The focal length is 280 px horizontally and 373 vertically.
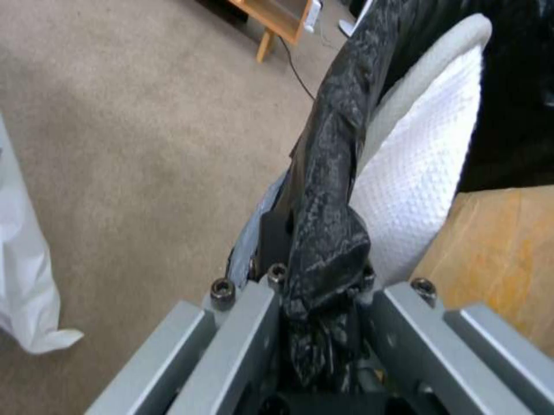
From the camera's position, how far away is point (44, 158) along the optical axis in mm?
630

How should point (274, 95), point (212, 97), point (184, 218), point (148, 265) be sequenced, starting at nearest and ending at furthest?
point (148, 265) → point (184, 218) → point (212, 97) → point (274, 95)

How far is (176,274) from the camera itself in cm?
62.3

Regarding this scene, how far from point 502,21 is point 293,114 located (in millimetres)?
1137

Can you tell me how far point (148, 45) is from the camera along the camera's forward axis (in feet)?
3.439

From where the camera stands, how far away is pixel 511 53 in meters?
0.145

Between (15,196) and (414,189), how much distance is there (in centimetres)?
45.4

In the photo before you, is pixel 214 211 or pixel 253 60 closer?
pixel 214 211

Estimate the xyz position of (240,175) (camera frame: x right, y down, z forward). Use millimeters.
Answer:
(-117, -70, 885)

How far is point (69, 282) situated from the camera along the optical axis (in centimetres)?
52.3

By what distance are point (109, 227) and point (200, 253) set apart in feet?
0.652

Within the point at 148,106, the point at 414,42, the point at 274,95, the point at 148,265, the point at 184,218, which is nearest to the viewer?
the point at 414,42

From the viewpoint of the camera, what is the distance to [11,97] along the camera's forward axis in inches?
26.64

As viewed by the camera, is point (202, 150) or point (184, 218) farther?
point (202, 150)

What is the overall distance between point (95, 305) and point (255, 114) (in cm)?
76.2

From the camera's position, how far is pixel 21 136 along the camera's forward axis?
0.634 meters

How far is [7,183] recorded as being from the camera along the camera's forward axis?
33.9 cm

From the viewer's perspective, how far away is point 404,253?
0.424 ft

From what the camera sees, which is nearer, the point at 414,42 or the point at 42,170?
the point at 414,42

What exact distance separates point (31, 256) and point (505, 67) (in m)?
0.531

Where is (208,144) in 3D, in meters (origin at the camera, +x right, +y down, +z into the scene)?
(-0.222, -0.146, 0.897)

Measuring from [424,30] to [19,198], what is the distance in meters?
0.464

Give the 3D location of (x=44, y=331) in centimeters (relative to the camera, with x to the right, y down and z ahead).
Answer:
(-35.8, 14.6, 42.8)
